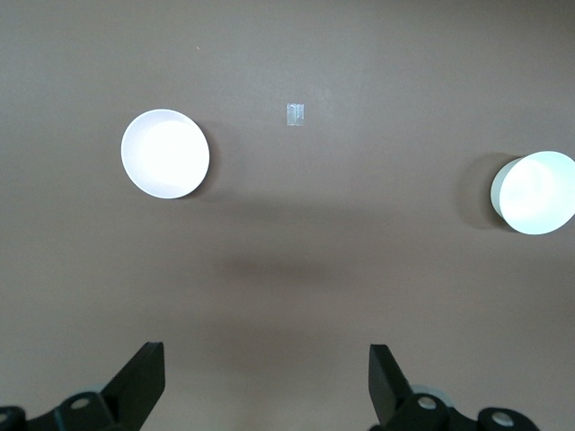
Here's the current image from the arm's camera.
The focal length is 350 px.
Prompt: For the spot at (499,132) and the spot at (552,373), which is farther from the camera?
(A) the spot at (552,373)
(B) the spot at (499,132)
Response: (A)

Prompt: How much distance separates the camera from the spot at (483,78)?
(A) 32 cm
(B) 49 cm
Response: (B)

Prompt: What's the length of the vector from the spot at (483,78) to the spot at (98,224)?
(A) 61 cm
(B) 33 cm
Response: (A)

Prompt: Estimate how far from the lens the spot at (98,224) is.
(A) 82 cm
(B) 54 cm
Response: (B)

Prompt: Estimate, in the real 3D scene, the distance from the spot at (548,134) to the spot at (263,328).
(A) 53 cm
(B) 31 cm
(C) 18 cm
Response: (A)

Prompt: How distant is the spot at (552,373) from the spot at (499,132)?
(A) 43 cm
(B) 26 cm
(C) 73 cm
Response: (A)

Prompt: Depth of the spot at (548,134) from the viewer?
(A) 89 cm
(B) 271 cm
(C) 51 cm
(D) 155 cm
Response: (C)

